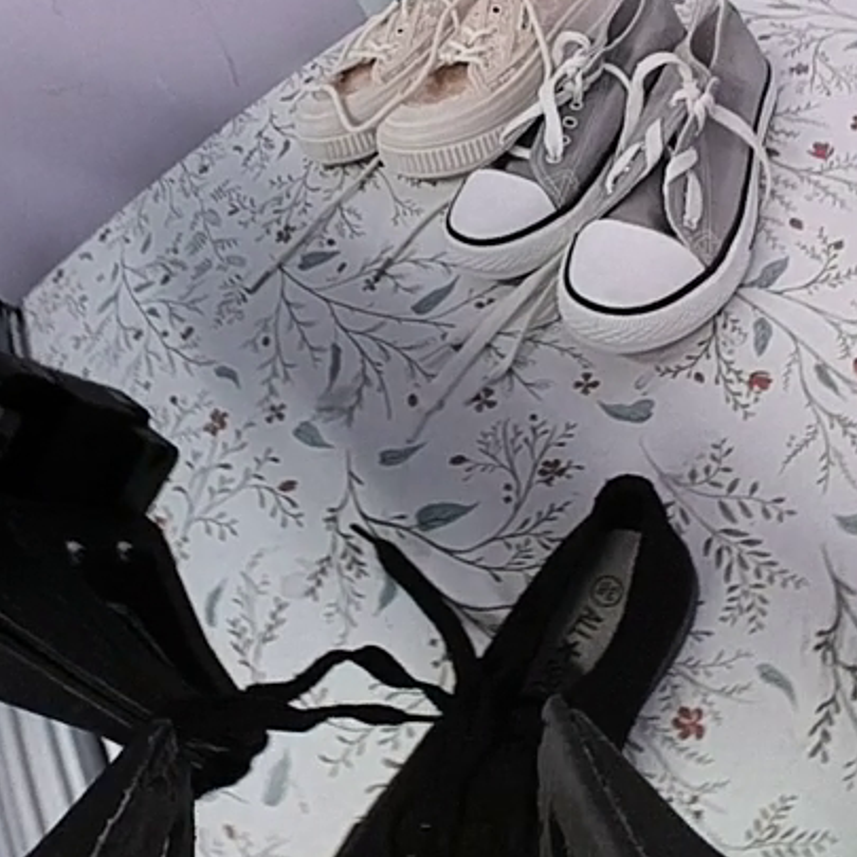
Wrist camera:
For pointing straight at the black shoe at (451, 783), is the needed shift up or down in the camera frame?
A: up B: down
B
Give me the range from the camera to the black shoe at (451, 783).
A: 38.2 cm B: 65.3 cm C: 22.3 cm D: 111.7 cm
C
What left-right shift would put the TCP in line with the black shoe at (451, 783)?
A: 3.3 cm to the left B: 3.3 cm to the right
B
